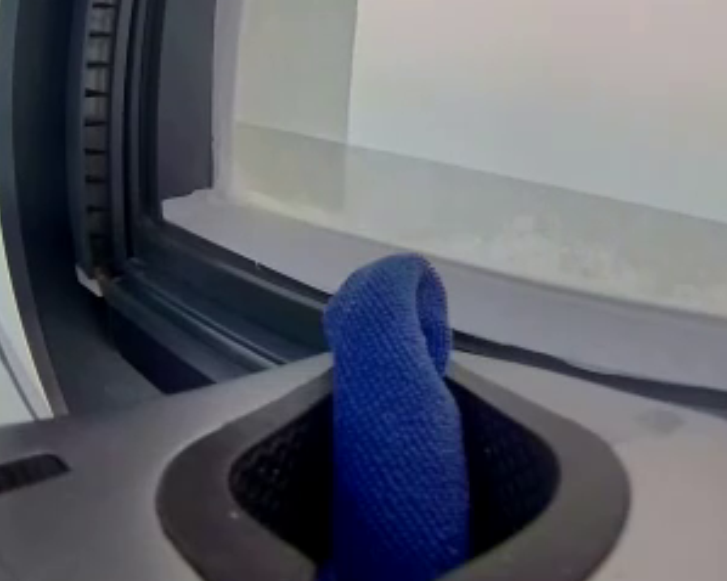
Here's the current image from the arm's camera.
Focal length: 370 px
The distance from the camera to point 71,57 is 5 inches.
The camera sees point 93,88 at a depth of 6 inches.
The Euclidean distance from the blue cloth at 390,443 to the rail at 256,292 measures 4 inches.
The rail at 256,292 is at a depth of 6 inches.
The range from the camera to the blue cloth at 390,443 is 3 inches.
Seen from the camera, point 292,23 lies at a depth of 6 inches.
